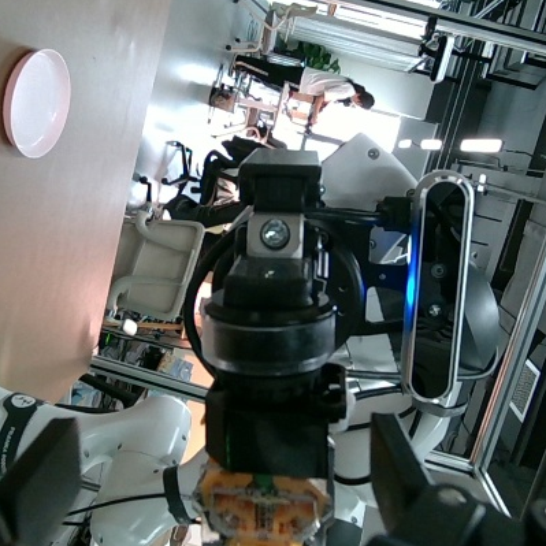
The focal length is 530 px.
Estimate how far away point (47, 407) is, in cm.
86.5
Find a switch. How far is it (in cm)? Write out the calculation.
Location: (263, 501)
Edges: (199, 500), (323, 524)
Span in pixels = √((323 − 199)² + (524 − 500)²) = 126 px
Actual span ≈ 5.9 cm
Depth = focal length × actual span ÷ span in pixels = 530 × 5.9 ÷ 126 = 24.8 cm
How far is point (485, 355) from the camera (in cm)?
34.3
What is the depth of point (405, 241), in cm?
31.9
